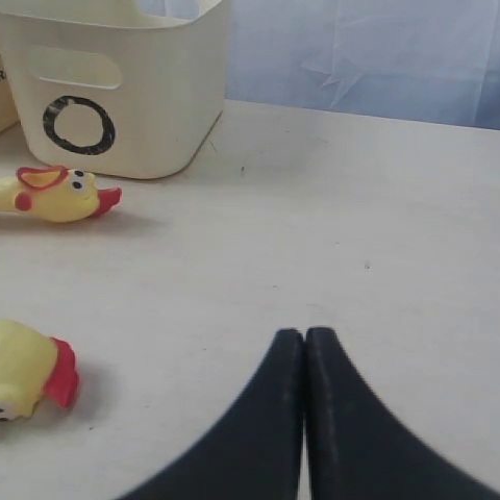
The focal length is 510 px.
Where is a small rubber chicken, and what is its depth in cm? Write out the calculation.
Position in the image: (54, 193)
Edge pixels: (47, 168), (47, 220)
Size in the image = 220 − 168 = 52 px
Actual size ≈ 4.1 cm
Depth = focal length × actual size ÷ size in the image = 510 × 4.1 ÷ 52 = 40.2 cm
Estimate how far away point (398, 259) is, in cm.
43.0
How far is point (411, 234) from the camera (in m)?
0.461
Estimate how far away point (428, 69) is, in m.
0.747
